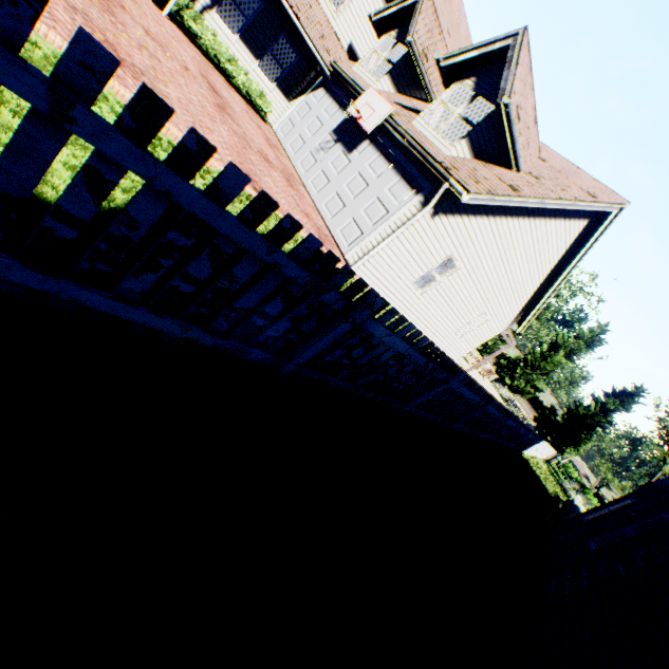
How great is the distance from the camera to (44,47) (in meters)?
3.80

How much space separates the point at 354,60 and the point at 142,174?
17.0m

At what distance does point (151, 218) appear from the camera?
1.63 metres

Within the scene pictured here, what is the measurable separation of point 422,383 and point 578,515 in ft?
40.7

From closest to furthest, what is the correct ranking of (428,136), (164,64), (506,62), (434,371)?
(434,371)
(164,64)
(506,62)
(428,136)

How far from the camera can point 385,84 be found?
40.0ft

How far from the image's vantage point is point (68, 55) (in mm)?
1124

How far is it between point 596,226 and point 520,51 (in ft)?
21.7

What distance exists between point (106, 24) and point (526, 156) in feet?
35.5

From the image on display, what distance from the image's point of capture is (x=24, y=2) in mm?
1010

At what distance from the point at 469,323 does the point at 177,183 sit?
15.0 m

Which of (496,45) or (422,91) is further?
(422,91)

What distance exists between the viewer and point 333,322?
9.16 feet

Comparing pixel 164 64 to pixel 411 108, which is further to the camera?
pixel 411 108

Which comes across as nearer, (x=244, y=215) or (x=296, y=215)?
(x=244, y=215)

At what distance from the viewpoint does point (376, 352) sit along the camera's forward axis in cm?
352

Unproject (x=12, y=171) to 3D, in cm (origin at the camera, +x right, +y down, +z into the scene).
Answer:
(-124, -63, 131)

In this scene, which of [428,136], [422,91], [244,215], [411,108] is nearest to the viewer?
[244,215]

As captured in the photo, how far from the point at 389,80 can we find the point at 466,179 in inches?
251

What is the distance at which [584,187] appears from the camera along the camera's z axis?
1082 centimetres

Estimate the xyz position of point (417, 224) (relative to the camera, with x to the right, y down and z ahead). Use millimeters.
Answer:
(2236, -2946, 9055)

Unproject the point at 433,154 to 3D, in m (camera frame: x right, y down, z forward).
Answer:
(2.70, -4.89, 9.20)

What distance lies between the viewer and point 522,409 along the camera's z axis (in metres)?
57.6
